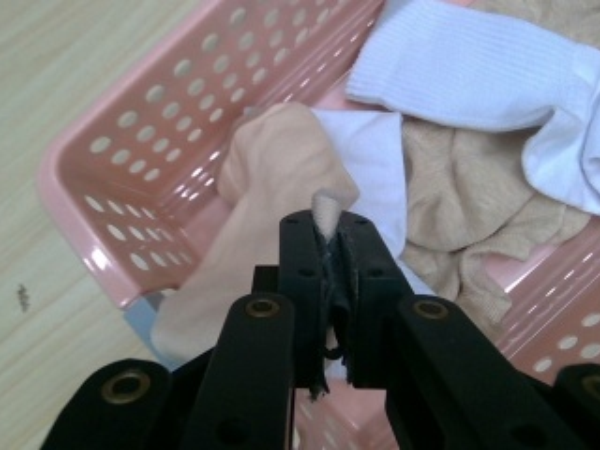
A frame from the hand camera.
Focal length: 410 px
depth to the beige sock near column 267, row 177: 7.1 in
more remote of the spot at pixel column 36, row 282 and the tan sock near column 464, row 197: the spot at pixel column 36, row 282
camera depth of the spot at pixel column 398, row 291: 3.3 in
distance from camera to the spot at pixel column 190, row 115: 7.5 in
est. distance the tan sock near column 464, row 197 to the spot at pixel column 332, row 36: 4.4 in
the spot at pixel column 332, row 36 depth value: 8.8 in
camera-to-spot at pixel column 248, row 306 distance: 2.9 in
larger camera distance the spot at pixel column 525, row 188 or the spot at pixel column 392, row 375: the spot at pixel column 525, row 188
